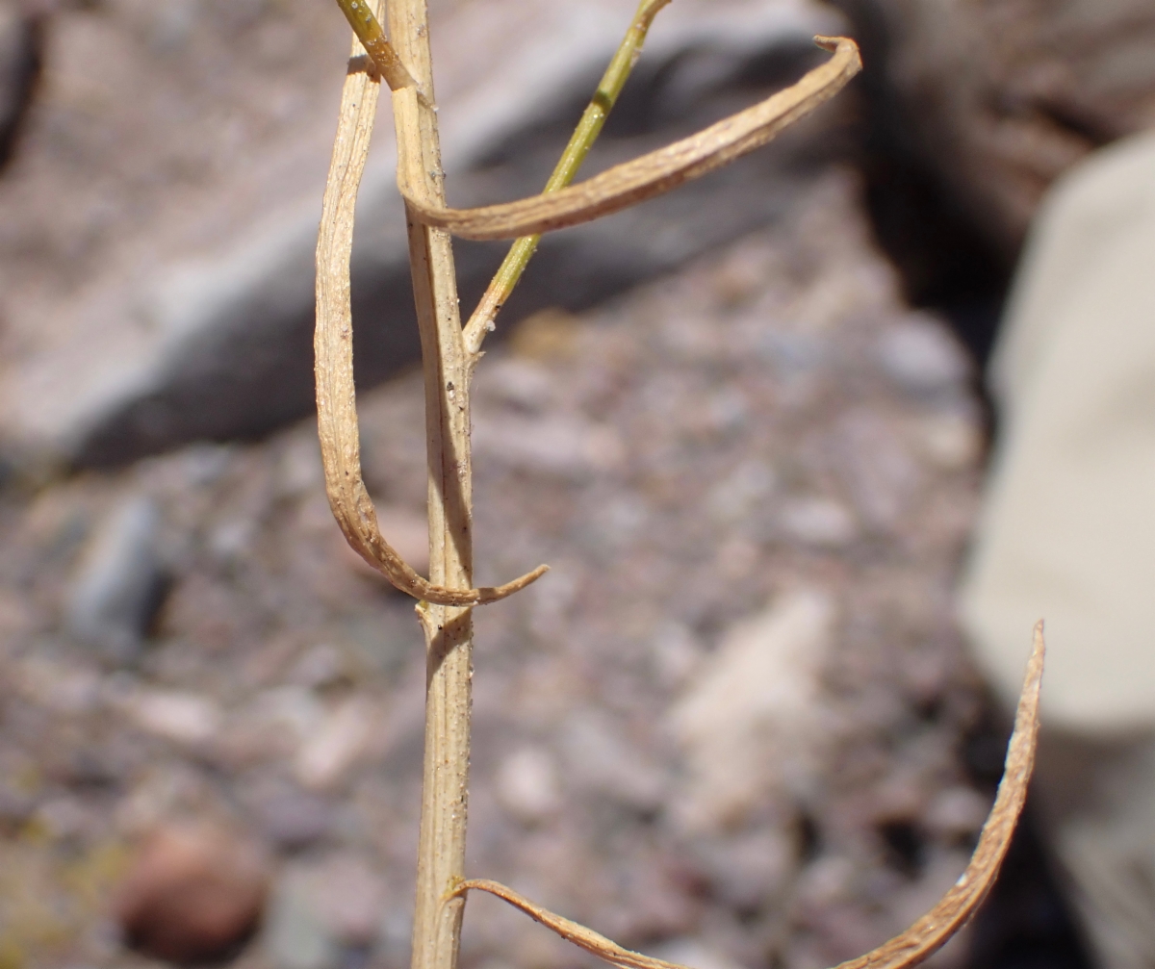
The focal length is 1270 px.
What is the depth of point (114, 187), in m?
0.147
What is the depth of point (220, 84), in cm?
15.0
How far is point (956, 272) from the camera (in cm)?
15.8
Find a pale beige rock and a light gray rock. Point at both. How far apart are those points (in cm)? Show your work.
Pale beige rock: at (755, 709), depth ≈ 13.3 cm
Light gray rock: at (119, 582), depth ≈ 13.4 cm
Offset in the image plane ≈ 6.8 cm
Depth offset = 13.4 − 13.3 = 0.1 cm
Total distance = √(offset in the image plane² + depth offset²) = √(6.8² + 0.1²) = 6.8 cm
